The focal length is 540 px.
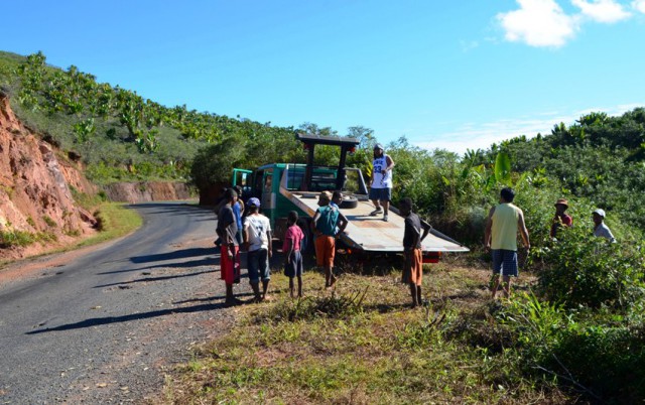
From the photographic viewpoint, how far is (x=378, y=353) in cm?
570

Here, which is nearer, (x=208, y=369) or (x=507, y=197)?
(x=208, y=369)

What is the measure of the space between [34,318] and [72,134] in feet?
145

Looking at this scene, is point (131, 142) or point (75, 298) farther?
point (131, 142)

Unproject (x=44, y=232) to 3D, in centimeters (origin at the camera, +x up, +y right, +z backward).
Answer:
(-106, -990, -1912)

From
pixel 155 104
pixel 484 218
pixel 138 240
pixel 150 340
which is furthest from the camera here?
pixel 155 104

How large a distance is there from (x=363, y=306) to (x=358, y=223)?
3501 millimetres

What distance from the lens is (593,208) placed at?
42.4ft

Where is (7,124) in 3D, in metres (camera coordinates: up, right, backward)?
(3.10, -12.48, -21.27)

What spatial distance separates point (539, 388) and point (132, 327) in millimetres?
5136

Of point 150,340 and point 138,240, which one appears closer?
point 150,340

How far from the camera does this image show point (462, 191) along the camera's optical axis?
14289mm

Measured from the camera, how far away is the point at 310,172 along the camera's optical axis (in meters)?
12.8

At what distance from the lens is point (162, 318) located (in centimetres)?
764

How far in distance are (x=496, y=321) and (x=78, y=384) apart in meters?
4.38

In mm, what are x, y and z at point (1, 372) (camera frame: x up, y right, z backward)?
(-1798, -3398, -5680)

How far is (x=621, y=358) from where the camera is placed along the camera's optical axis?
4566 millimetres

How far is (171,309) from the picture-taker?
321 inches

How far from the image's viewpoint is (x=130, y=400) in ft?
15.7

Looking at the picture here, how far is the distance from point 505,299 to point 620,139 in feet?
97.7

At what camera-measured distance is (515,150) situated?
29.1m

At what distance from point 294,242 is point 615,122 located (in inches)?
1260

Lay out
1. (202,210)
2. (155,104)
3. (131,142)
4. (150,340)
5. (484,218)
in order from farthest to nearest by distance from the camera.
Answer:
(155,104)
(131,142)
(202,210)
(484,218)
(150,340)
